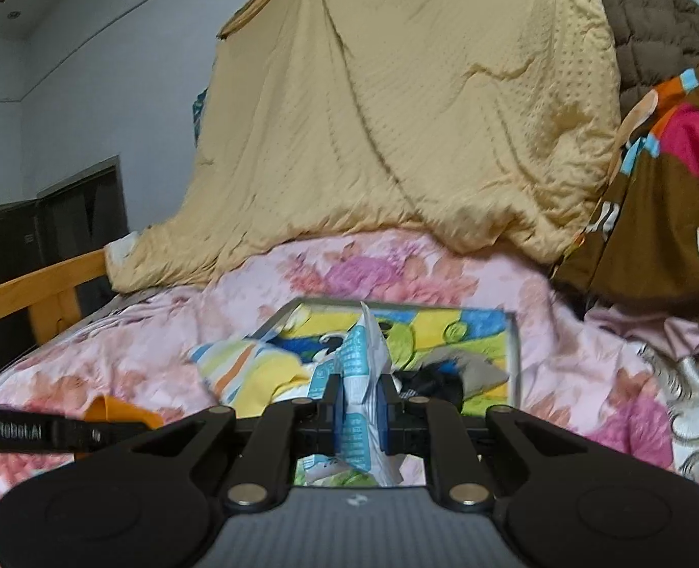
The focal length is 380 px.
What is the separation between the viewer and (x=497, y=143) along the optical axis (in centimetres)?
74.7

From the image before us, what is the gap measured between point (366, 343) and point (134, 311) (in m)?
0.604

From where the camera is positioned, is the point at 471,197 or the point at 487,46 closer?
the point at 471,197

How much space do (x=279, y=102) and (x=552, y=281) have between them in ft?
2.532

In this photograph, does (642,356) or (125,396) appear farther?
(125,396)

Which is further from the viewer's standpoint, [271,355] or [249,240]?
[249,240]

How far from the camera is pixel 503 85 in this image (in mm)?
751

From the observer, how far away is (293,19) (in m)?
0.953

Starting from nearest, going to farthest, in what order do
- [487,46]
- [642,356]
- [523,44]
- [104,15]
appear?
[642,356] < [523,44] < [487,46] < [104,15]

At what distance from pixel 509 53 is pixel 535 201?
443 mm

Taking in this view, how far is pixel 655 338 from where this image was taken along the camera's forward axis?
0.310m

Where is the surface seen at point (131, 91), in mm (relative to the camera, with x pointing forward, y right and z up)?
(1300, -958, 848)

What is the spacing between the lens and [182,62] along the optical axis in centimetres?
119.8

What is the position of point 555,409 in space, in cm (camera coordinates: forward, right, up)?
(32.0, 20.4, -12.4)

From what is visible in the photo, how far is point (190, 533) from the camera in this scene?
0.042 meters

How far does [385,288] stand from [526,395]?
303 millimetres

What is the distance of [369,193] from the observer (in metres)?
0.729

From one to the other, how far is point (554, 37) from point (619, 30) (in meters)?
0.133

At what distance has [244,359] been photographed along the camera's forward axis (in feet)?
1.344

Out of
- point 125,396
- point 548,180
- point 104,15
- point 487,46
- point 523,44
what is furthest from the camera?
point 104,15

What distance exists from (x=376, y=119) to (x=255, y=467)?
86.5 cm

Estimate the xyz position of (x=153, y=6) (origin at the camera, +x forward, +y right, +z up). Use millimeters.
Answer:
(1153, -867, 1218)

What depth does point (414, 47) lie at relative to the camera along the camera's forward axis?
84.6 cm
